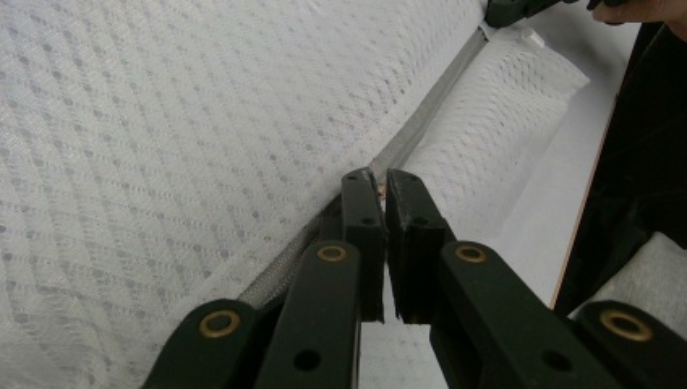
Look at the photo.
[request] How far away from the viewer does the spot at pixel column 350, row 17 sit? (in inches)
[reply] Roughly 6.5 inches from the viewpoint.
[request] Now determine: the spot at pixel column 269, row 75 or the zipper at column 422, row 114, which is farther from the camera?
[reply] The zipper at column 422, row 114 is further away.
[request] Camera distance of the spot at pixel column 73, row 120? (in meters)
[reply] The spot at pixel column 73, row 120 sits about 0.104 meters away.
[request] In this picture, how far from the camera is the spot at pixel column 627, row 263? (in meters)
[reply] 0.273 meters or so.
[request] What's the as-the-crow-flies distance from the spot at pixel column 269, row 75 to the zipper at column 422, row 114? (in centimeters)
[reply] ~7.7 centimeters
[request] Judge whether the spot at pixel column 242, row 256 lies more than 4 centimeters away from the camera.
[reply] yes
